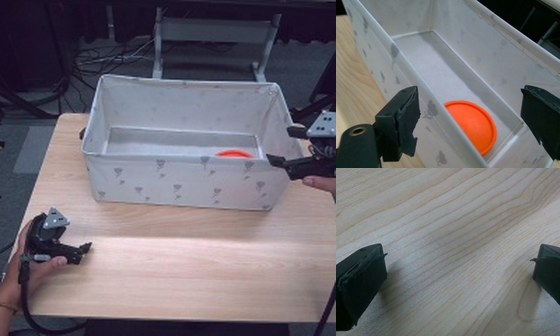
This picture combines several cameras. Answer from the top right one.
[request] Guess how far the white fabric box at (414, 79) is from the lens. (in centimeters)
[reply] 18.4 cm
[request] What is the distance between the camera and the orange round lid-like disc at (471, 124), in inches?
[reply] 13.4 in
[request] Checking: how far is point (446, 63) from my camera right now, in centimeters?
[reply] 48.3 cm
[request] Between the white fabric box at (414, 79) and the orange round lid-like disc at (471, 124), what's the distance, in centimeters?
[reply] 20.6 cm
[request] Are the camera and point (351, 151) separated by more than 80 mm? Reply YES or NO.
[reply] NO
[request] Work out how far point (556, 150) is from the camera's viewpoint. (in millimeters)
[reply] 67 mm
